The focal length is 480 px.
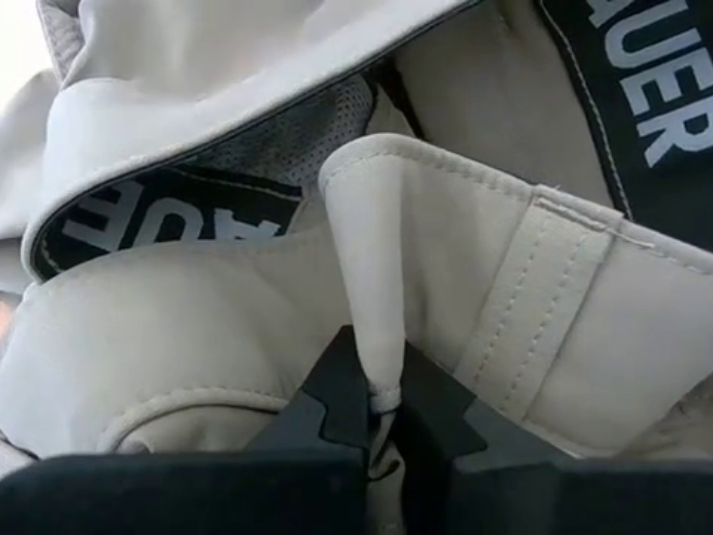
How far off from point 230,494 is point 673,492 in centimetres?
3.3

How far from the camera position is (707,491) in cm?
3.7

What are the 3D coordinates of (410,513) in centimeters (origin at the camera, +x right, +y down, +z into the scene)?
(0.8, 3.9, 7.6)

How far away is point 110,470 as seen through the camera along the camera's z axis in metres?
0.034

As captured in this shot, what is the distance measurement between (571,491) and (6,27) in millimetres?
344

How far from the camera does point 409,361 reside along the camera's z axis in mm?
88

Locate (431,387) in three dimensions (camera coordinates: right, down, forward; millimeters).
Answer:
(12, 19, 79)

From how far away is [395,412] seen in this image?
0.080 metres

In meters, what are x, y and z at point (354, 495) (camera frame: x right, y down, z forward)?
(0.000, 0.017, 0.036)

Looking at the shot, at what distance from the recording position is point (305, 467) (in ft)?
0.115

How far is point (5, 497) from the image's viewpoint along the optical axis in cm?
3.4

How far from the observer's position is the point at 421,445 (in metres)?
0.070

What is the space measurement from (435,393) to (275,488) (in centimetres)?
4.5

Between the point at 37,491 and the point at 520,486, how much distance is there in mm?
40

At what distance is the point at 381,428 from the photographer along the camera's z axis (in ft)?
0.261

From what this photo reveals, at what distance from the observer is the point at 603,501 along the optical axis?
37mm
